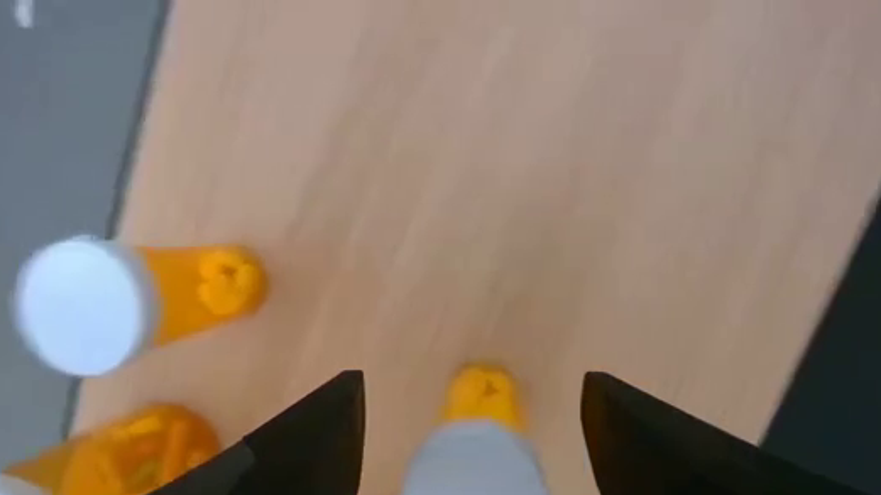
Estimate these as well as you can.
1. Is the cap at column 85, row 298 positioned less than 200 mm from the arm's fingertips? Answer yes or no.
yes
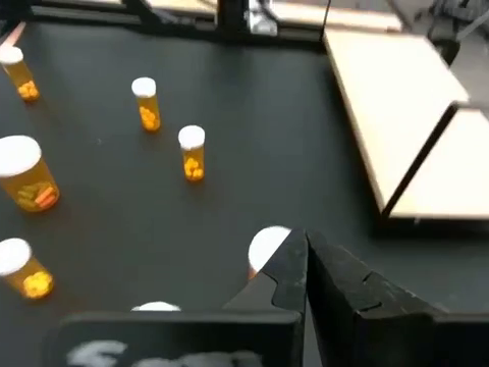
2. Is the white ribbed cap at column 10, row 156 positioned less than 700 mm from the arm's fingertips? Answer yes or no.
yes
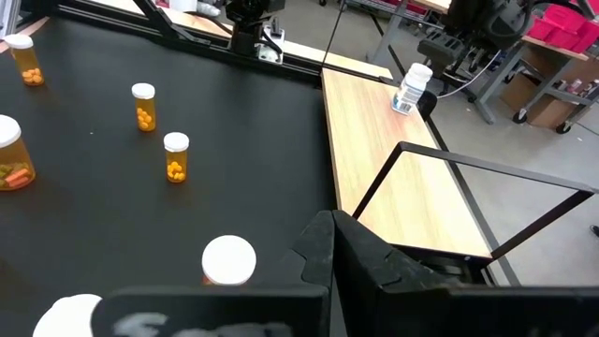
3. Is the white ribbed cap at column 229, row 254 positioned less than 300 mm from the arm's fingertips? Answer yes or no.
yes
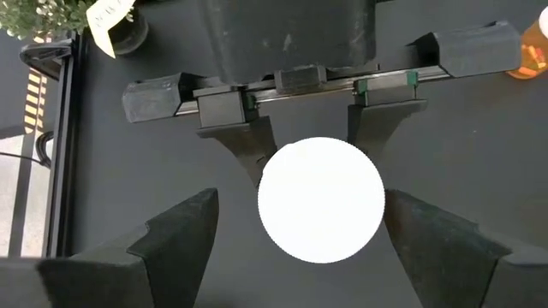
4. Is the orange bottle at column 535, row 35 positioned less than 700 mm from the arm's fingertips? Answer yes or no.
yes
